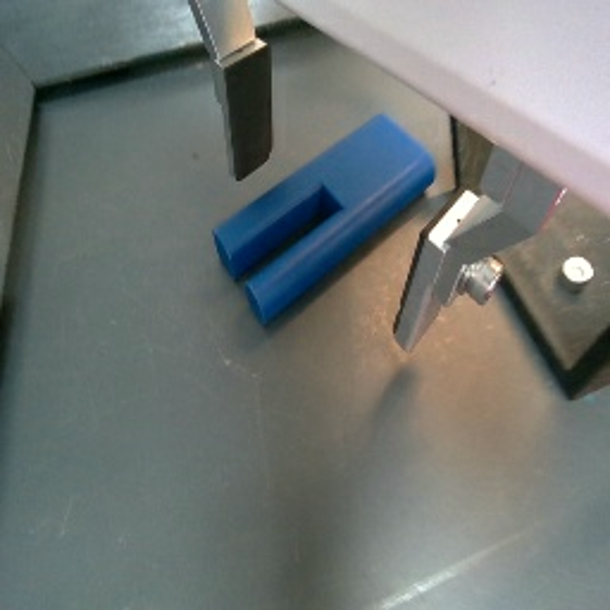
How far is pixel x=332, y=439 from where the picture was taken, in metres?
About 0.133 metres from the camera.
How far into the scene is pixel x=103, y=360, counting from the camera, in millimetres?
Estimated at 150 millimetres.
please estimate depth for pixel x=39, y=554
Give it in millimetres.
The camera is 119 millimetres from pixel x=39, y=554.
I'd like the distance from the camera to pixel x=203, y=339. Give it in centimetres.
That's 15.3 centimetres.
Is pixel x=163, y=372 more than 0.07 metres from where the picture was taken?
Yep
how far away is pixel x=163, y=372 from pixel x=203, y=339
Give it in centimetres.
About 1.8 centimetres, straight-line.
